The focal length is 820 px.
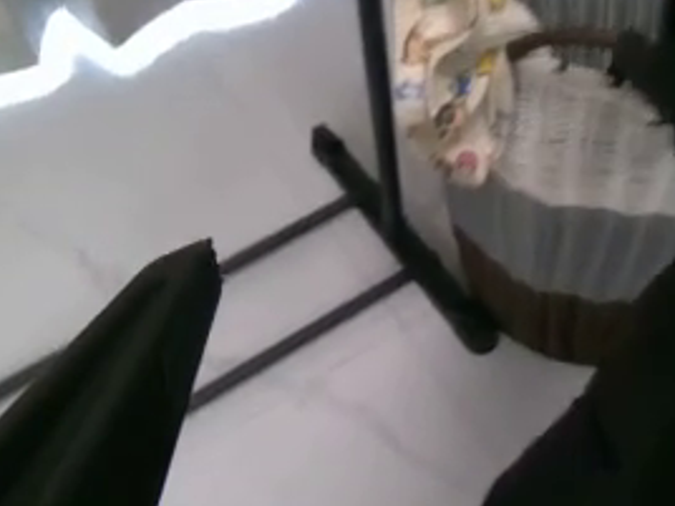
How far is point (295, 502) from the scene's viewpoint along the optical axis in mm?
897

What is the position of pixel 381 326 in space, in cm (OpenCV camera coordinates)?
(5.7, 9.1, 101.3)

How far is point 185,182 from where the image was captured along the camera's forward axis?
1170 mm

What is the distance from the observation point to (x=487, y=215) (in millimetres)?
781

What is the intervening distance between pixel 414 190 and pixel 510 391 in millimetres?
304

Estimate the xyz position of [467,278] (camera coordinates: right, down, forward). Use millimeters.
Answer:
(157, 31, 972)

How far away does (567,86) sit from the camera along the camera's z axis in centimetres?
59.0

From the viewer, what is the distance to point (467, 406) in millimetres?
939

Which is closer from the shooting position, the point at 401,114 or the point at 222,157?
the point at 401,114

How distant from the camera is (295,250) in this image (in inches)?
42.90

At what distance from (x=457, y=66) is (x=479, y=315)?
46.7cm

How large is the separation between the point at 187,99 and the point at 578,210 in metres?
0.713

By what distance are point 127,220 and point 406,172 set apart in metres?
0.374

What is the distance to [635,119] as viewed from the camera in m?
0.588

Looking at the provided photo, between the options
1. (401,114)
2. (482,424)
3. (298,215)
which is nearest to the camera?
(401,114)

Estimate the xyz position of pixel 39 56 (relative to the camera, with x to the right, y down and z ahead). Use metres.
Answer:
(-0.416, -0.278, 1.255)

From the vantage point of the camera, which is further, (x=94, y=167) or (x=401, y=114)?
(x=94, y=167)

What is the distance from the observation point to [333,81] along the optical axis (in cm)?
125.1

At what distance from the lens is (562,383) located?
94.0 centimetres

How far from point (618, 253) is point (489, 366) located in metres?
0.272

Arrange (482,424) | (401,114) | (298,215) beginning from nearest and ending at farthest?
(401,114) → (482,424) → (298,215)

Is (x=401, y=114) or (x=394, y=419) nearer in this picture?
(x=401, y=114)

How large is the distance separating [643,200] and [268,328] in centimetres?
51.2
